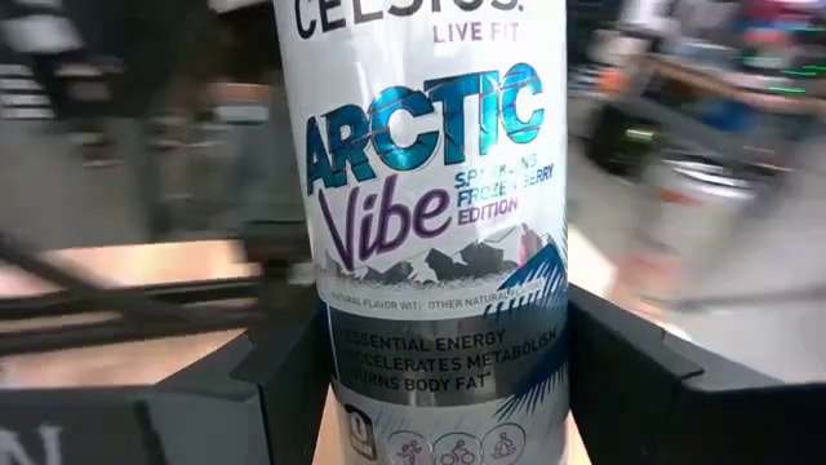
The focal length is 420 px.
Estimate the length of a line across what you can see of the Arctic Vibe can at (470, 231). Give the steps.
Physical size ~ 4.9 cm
Edge pixels: (310, 233), (565, 231)
Size in pixels = sqrt((565 - 310)**2 + (233 - 231)**2) = 255 px
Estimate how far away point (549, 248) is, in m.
0.077
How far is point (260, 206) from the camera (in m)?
0.448
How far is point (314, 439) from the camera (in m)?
0.088
